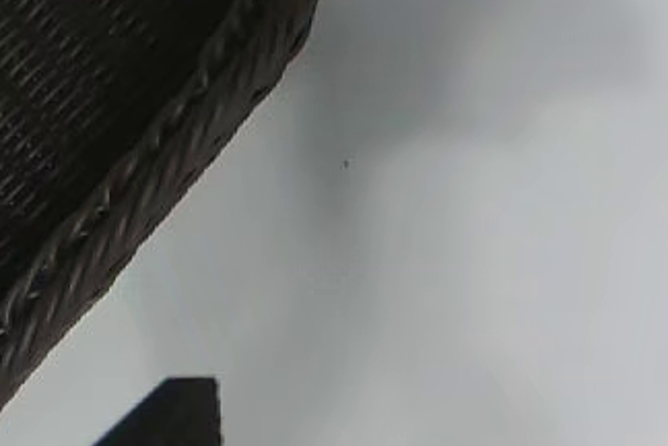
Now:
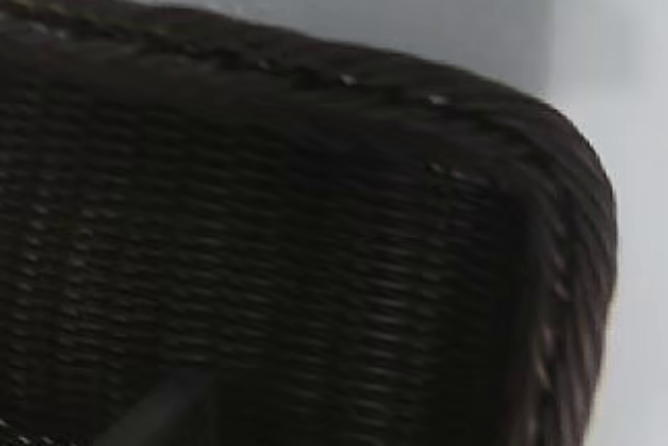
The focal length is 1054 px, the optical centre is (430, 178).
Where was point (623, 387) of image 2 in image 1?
[642, 398]
